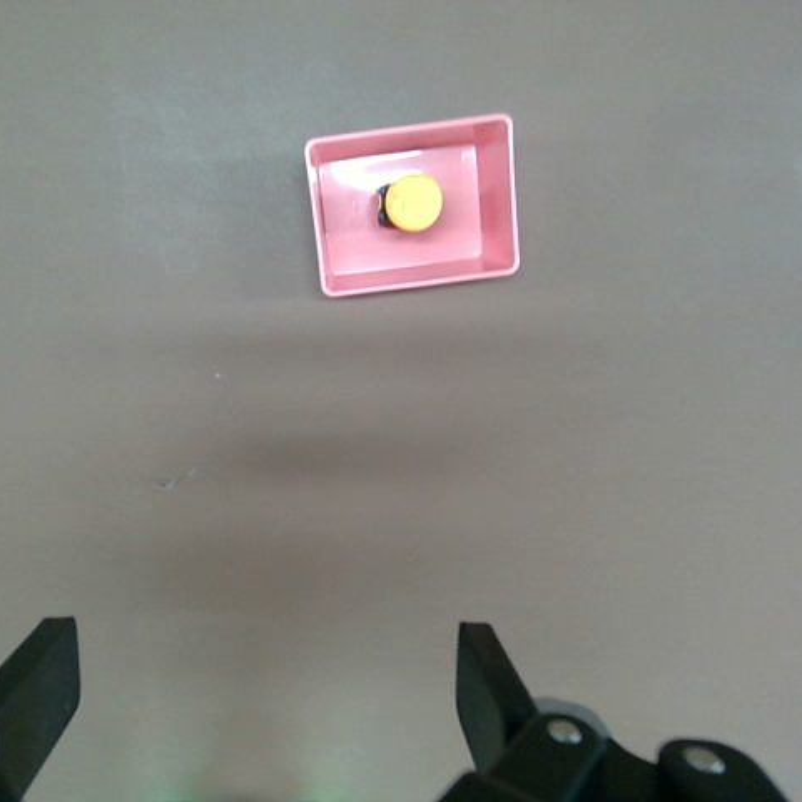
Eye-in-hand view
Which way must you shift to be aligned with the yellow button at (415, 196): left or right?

My answer: right.

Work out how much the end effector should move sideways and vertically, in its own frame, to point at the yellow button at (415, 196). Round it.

The gripper should go 8 cm right and 17 cm up.

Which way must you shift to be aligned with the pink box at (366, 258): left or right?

My answer: right.

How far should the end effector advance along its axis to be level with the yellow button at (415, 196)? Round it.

Approx. 30 cm.

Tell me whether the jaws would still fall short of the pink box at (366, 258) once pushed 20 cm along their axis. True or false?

true

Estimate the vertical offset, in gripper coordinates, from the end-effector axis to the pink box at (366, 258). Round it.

For the arm to point straight at the pink box at (366, 258), its up/down shift in gripper coordinates is 14 cm up.

